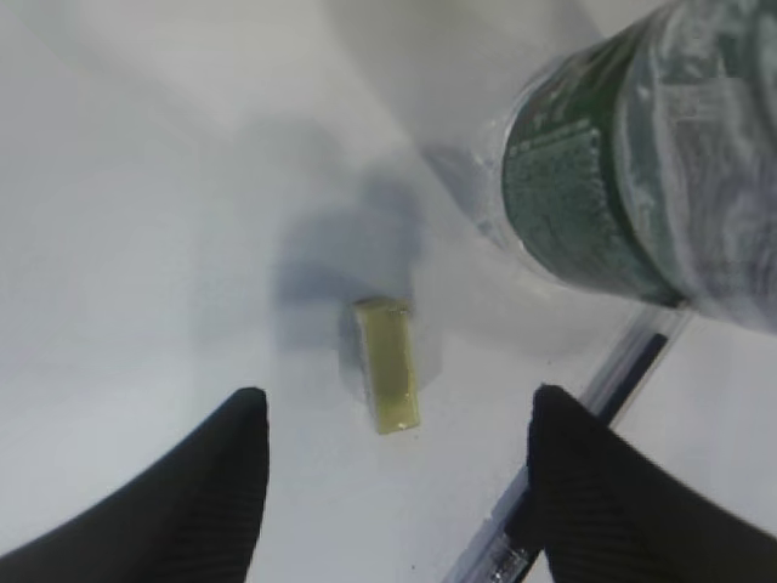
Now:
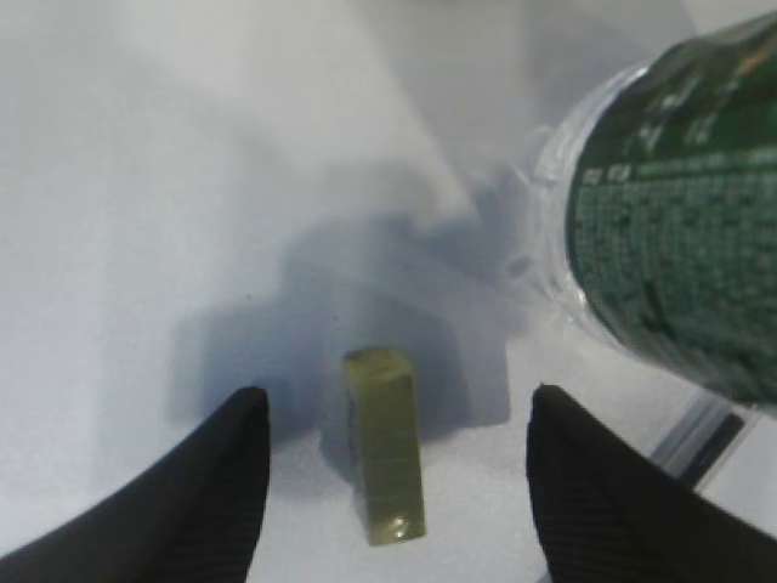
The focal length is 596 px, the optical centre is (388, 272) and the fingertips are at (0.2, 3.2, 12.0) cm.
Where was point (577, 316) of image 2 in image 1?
[525, 262]
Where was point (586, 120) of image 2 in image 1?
[513, 113]
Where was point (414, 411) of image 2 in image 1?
[406, 334]
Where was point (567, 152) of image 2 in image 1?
[501, 137]
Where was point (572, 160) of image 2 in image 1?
[504, 143]
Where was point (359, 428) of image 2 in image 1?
[367, 352]
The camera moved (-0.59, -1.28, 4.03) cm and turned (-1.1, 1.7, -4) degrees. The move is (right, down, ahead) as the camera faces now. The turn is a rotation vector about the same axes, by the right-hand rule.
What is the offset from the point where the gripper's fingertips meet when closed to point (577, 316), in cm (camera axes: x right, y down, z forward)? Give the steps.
Match in image 1: (525, 262)
Lens distortion: small
Without the rotation = (525, 262) rotated by (1.1, -1.7, 4) degrees = (507, 260)
Shift in x = 507 − 577 = -70 px
Pixels from centre = 507 − 388 = 119 px
Depth = (focal length × move right − pixels from centre × move ahead) ÷ shift = (596 × (-0.59) − 119 × 4.03) ÷ (-70) = (-351.64 − 479.57) ÷ (-70) = -831.21 ÷ (-70) = 11.9 cm
Right of the camera = (x − centre x) × depth ÷ focal length = (577 − 388) × 11.9 ÷ 596 = 3.8 cm
Down from the camera = (y − centre y) × depth ÷ focal length = (316 − 272) × 11.9 ÷ 596 = 0.9 cm
From the fingertips = (right, down, depth) − fingertips = (3.8, 0.9, 11.9) − (0.2, 3.2, 12.0) = (3.6, -2.3, -0.1) cm
Would the fingertips close on that exact spot? no
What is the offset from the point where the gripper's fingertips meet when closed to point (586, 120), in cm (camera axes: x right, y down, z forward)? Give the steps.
Match in image 1: (513, 113)
Lens distortion: small
Without the rotation = (513, 113) rotated by (1.1, -1.7, 4) degrees = (506, 110)
Shift in x = 506 − 586 = -80 px
Pixels from centre = 506 − 388 = 118 px
Depth = (focal length × move right − pixels from centre × move ahead) ÷ shift = (596 × (-0.59) − 118 × 4.03) ÷ (-80) = (-351.64 − 475.54) ÷ (-80) = -827.18 ÷ (-80) = 10.3 cm
Right of the camera = (x − centre x) × depth ÷ focal length = (586 − 388) × 10.3 ÷ 596 = 3.4 cm
Down from the camera = (y − centre y) × depth ÷ focal length = (120 − 272) × 10.3 ÷ 596 = -2.6 cm
From the fingertips = (right, down, depth) − fingertips = (3.4, -2.6, 10.3) − (0.2, 3.2, 12.0) = (3.2, -5.8, -1.7) cm
Would the fingertips close on that exact spot? no
